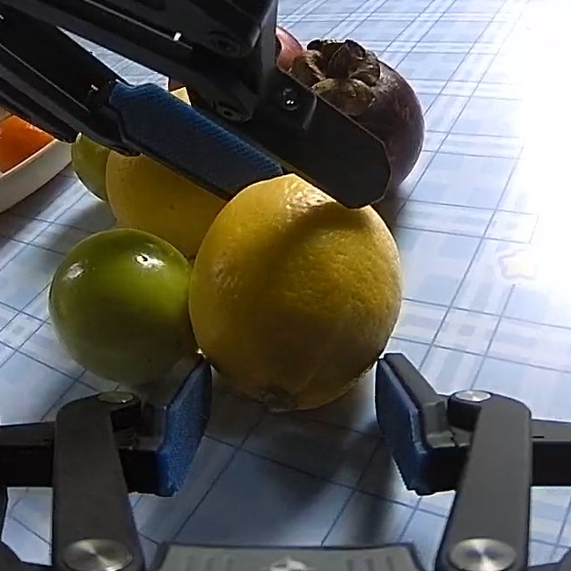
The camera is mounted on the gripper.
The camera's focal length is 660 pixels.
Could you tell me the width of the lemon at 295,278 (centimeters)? About 4.6 centimeters.
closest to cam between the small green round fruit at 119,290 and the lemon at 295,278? The lemon sits closer.
